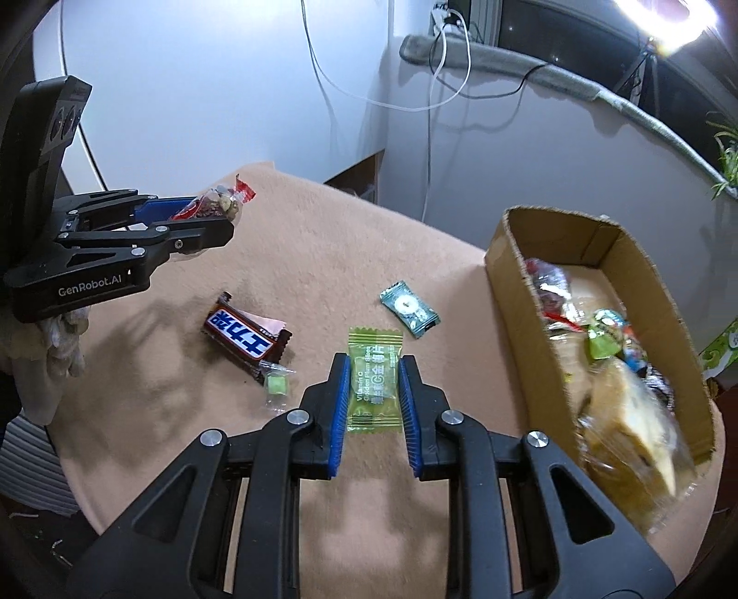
i need the depth for the spot at column 162, row 453
[mm] A rough figure will do. Format: JSON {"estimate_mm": 137}
Which of the spot at column 302, row 299 and the spot at column 250, row 205 is the camera farther from? Format: JSON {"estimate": "spot at column 250, row 205"}
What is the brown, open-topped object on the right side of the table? It is a cardboard box with wrapped snacks inside.
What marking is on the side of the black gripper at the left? The white text "GenRobot.AI".
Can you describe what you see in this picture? Two black grippers are at a table covered in brown material, with several wrapped sweets and snacks lying on it and an open cardboard box of packaged food on the right.
Between the spot at column 203, row 429 and the spot at column 504, row 378, which is further from where the shot was taken? Format: JSON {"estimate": "spot at column 504, row 378"}
Which lies at a shorter distance from the camera: the cardboard box @ column 508, row 277 or the spot @ column 372, row 383? Format: JSON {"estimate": "spot @ column 372, row 383"}
